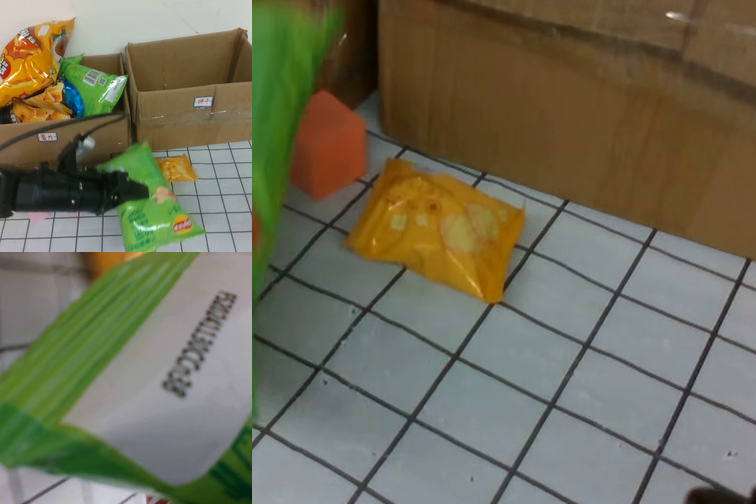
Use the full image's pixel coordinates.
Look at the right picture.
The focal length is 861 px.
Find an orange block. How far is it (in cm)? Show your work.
Position in the image: (329, 147)
Edges: (324, 197), (339, 99)
Apparent span = √((339 - 324)² + (197 - 99)²) = 99 px
True span ≈ 4.9 cm
Depth = focal length × true span / apparent span = 861 × 4.9 / 99 = 42.6 cm
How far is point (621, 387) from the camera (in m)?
0.379
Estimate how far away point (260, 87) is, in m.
0.301
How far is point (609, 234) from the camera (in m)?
0.440
